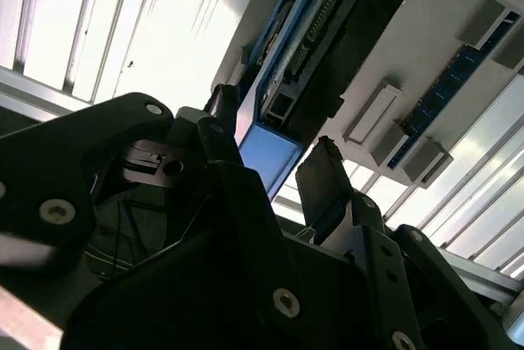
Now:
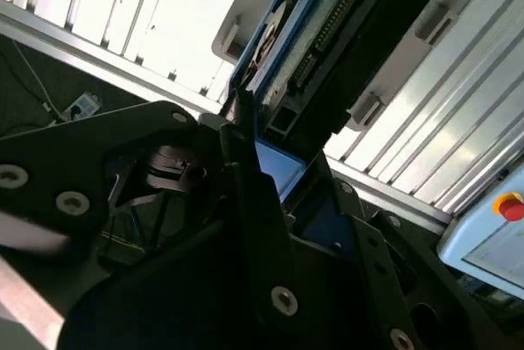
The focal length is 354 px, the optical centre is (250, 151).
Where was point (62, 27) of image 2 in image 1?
[11, 69]
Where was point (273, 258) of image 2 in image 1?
on the gripper
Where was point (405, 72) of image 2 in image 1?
[473, 113]
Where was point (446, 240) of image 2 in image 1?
[517, 316]
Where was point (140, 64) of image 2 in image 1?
hidden
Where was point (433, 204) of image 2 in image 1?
[498, 270]
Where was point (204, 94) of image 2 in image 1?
hidden
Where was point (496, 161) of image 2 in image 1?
out of view
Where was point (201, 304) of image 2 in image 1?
on the gripper
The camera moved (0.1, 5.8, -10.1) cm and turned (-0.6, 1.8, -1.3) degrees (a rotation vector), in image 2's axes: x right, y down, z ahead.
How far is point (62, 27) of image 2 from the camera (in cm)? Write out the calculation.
Match in image 1: (11, 69)
Lens distortion: small
With the camera's turn undone = (11, 69) rotated by (0.6, -1.8, 1.3) degrees = (-4, 58)
Shift in x = -4 - 62 = -66 px
Pixels from centre = -4 - 250 = -254 px
Depth = (focal length * move right - pixels from centre * move ahead) / shift = (354 * 0.1 - (-254) * (-10.1)) / (-66) = (35.4 - 2565.4) / (-66) = -2530 / (-66) = 38.3 cm
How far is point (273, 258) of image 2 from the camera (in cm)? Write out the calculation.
Match in image 1: it moves with the camera, so can't triangulate
Estimated depth: about 7.1 cm
